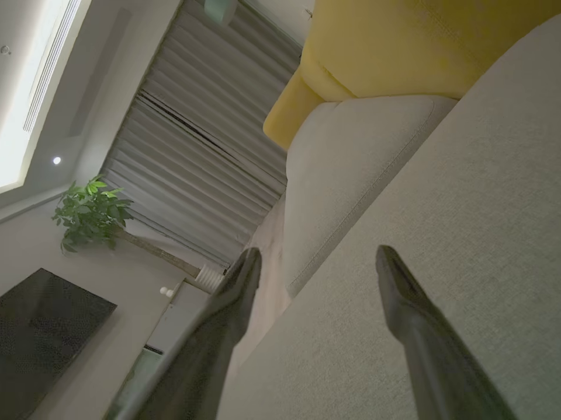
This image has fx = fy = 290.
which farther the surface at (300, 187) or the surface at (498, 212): The surface at (300, 187)
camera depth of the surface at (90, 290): 9.2 ft
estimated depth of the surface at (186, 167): 12.4 ft
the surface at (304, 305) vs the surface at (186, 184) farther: The surface at (186, 184)
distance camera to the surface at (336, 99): 5.8 ft
